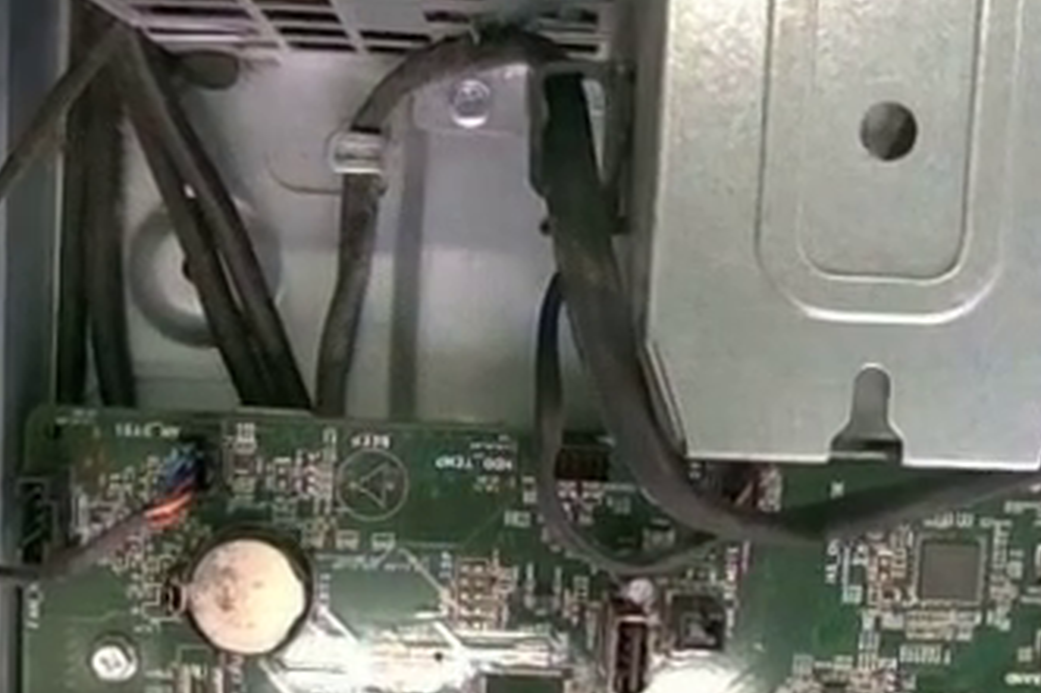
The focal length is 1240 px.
The round coin battery seen at [249, 591] has a width of 2 centimeters.
In terms of distance to the camera, between the metal drive bracket seen at [885, 64] and the round coin battery seen at [249, 591] the larger belongs to the round coin battery.
